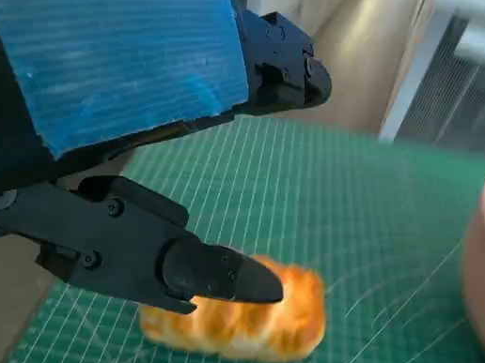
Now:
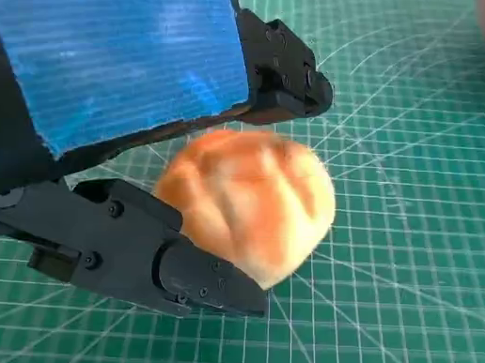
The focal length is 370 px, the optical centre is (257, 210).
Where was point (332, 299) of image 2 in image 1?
out of view
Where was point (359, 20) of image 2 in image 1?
[355, 248]
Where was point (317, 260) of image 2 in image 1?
out of view
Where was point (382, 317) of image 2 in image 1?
out of view
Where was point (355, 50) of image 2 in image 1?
[350, 286]
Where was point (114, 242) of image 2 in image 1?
on the gripper
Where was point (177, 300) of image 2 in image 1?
on the gripper
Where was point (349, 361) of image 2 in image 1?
out of view
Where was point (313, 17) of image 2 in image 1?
[312, 241]
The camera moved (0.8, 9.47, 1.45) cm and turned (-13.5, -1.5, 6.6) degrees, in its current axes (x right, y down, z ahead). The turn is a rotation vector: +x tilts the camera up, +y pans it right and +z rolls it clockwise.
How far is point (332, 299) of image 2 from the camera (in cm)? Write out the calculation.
Match in image 1: out of view, so can't triangulate
Depth ≈ 16.1 cm
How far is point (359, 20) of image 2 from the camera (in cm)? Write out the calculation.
Match in image 1: (355, 248)
Lens distortion: small
With the camera's turn undone = (355, 248) rotated by (13.5, 1.5, -6.6) degrees = (365, 148)
Parallax in y = 148 - 20 = 128 px
Pixels from centre = 148 - 210 = -62 px
Depth = (focal length × move down - pixels from centre × move ahead) / parallax = (370 × 9.47 - (-62) × 1.45) / 128 = (3503.9 - (-89.9)) / 128 = 3593.8 / 128 = 28.1 cm
